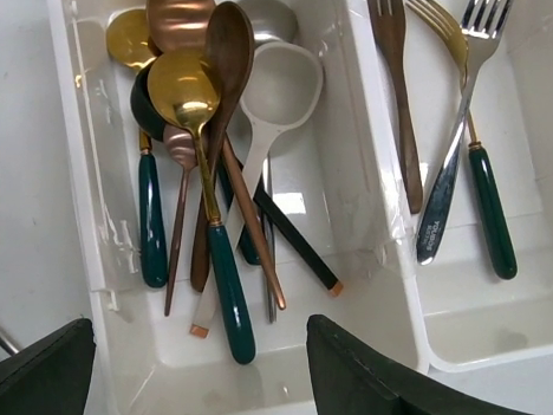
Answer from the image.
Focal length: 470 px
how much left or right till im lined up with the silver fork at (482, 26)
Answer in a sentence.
The arm's lateral step to align the jaws with the silver fork at (482, 26) is 18 centimeters right.
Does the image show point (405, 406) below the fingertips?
Yes.
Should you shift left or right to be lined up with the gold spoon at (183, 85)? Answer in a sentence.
To bring the tool in line with the gold spoon at (183, 85), nudge it left.
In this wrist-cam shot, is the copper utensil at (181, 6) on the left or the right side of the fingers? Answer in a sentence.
With the gripper as reference, the copper utensil at (181, 6) sits to the left.
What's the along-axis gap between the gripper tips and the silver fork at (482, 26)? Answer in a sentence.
The forward distance from the fingertips along the approach axis to the silver fork at (482, 26) is 23 centimeters.
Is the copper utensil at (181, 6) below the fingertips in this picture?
No.
